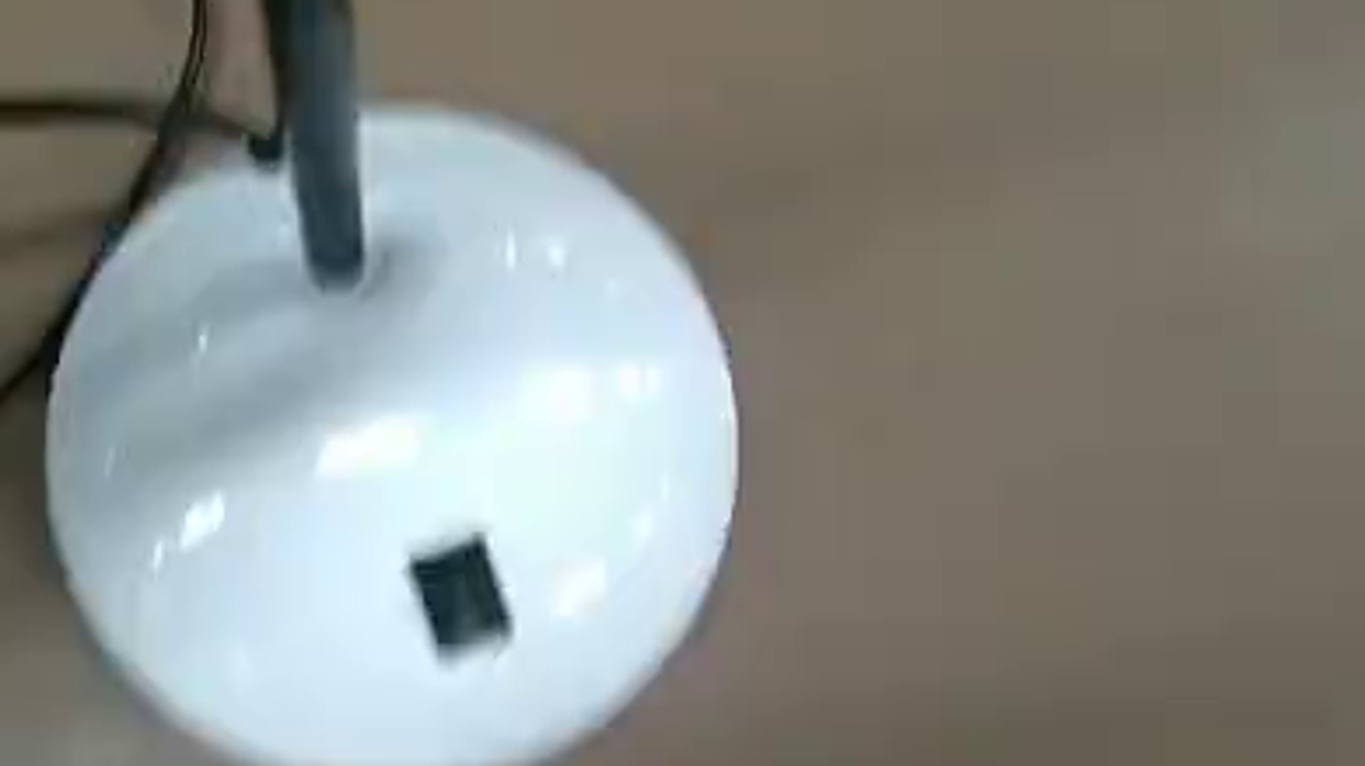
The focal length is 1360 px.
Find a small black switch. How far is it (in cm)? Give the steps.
Location: (463, 592)
Endpoints: (444, 547), (479, 646)
Apparent size = sqrt((479 - 444)^2 + (646 - 547)^2) = 105 px
Real size: about 1.9 cm
Distance from the camera = focal length * real size / apparent size = 1360 * 1.9 / 105 = 24.6 cm
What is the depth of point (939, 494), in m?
0.286
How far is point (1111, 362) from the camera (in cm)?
29.3
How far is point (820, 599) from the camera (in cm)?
28.1
